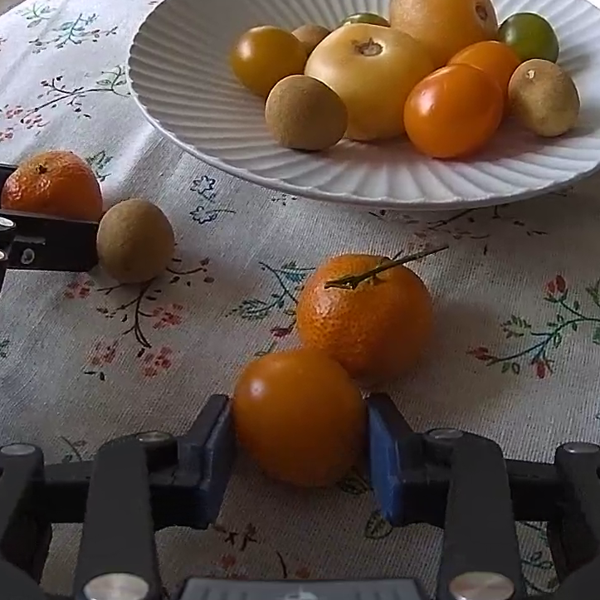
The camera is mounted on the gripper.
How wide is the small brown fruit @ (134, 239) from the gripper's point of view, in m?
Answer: Around 0.025 m.
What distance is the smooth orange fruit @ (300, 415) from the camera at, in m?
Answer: Around 0.139 m.
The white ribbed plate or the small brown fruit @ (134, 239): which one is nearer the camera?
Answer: The small brown fruit.
